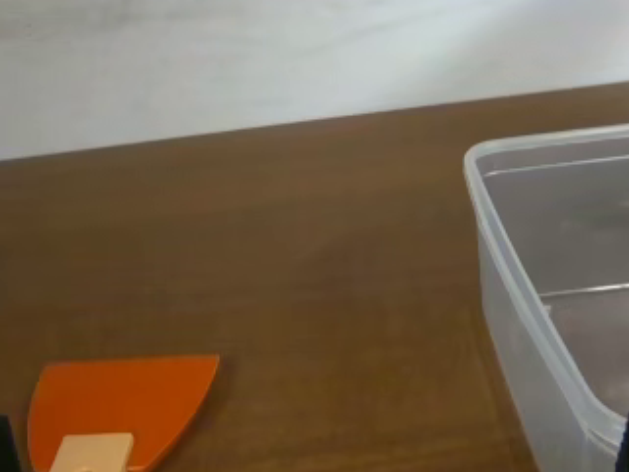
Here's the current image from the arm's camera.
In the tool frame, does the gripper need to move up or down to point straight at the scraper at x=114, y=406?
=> down
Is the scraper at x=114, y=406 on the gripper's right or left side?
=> left
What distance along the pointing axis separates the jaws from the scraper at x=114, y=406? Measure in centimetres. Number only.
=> 16.9
